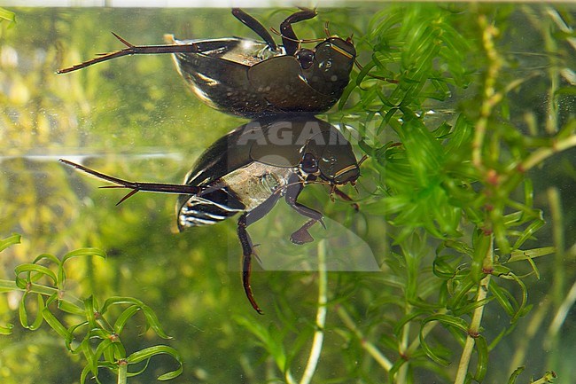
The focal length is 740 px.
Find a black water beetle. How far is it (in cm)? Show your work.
Location: (257, 176)
Edges: (119, 203), (353, 152)
Size in the image = √((353 - 119)² + (203 - 152)²) = 239 px
Real size ≈ 5.6 cm
Depth = focal length × real size / size in the image = 740 × 5.6 / 239 = 17.3 cm
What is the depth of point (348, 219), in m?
0.183
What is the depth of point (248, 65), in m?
0.172
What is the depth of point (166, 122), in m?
0.188
